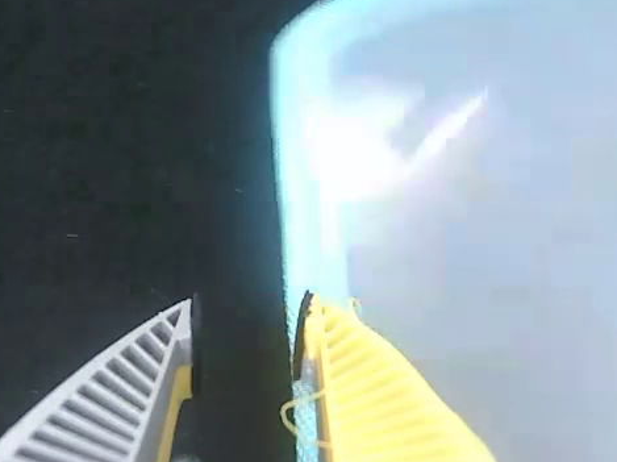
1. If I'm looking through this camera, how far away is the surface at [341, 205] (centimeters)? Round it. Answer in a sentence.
Looking through the camera, the surface at [341, 205] is about 18 centimeters away.
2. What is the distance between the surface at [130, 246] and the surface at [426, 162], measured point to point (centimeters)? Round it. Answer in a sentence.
The straight-line distance between the surface at [130, 246] and the surface at [426, 162] is 9 centimeters.
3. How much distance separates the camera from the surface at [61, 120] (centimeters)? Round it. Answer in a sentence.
From the viewpoint of this photo, the surface at [61, 120] is 18 centimeters away.
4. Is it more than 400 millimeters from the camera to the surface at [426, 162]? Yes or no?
no
